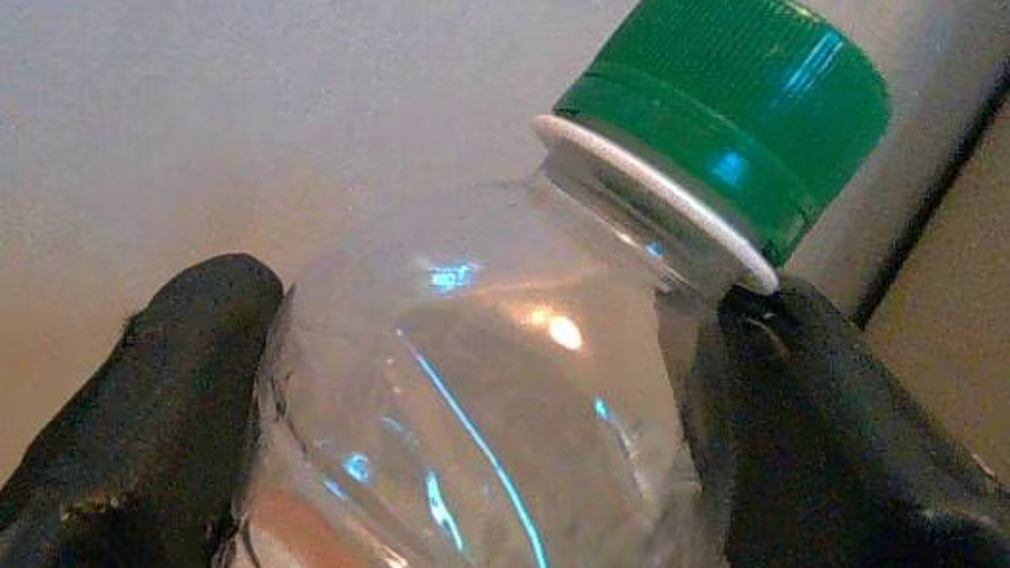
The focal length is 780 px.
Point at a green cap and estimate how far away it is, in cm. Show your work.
Position in the image: (724, 79)
Endpoints: (625, 21), (850, 177)
Apparent size = √((850 - 625)² + (177 - 21)²) = 274 px
True size ≈ 2.6 cm
Depth = focal length × true size / apparent size = 780 × 2.6 / 274 = 7.4 cm
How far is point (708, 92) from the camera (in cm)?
6.8
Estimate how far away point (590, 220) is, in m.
0.078
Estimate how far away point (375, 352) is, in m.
0.079
